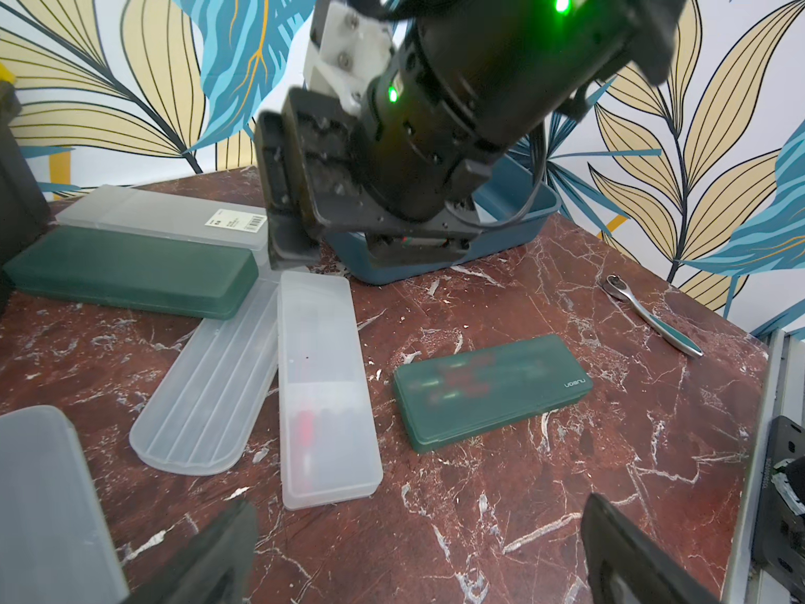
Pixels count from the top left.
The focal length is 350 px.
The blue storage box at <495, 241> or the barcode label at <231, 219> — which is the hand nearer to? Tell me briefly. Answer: The answer is the barcode label.
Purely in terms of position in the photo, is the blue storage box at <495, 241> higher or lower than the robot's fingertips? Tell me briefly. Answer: In the photo, the blue storage box at <495, 241> appears higher than the robot's fingertips.
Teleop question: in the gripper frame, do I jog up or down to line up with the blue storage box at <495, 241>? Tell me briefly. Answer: Go down.
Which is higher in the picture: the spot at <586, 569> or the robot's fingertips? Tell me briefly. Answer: The robot's fingertips are higher in the picture.
